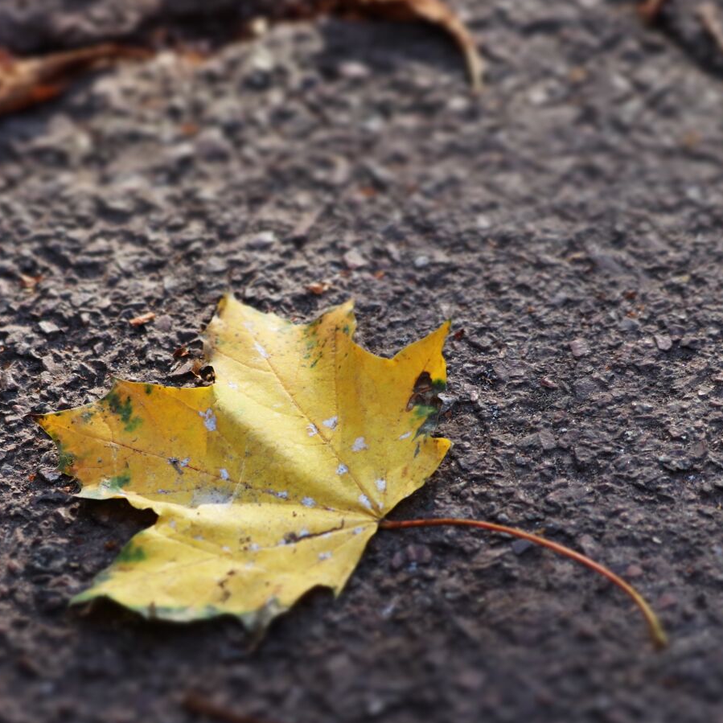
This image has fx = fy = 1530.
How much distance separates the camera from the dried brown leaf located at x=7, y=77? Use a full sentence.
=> The estimated depth of the dried brown leaf located at x=7, y=77 from the camera is 49.3 centimetres.
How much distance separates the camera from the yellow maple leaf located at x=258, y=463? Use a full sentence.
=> The estimated depth of the yellow maple leaf located at x=258, y=463 from the camera is 37.1 centimetres.
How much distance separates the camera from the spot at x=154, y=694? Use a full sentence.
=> The estimated depth of the spot at x=154, y=694 from the camera is 34.2 centimetres.
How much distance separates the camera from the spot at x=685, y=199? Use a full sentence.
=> The estimated depth of the spot at x=685, y=199 from the camera is 45.5 centimetres.
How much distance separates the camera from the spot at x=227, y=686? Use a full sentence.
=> The estimated depth of the spot at x=227, y=686 from the camera is 34.2 centimetres.
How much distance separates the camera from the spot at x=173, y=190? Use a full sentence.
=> The estimated depth of the spot at x=173, y=190 from the camera is 46.5 centimetres.
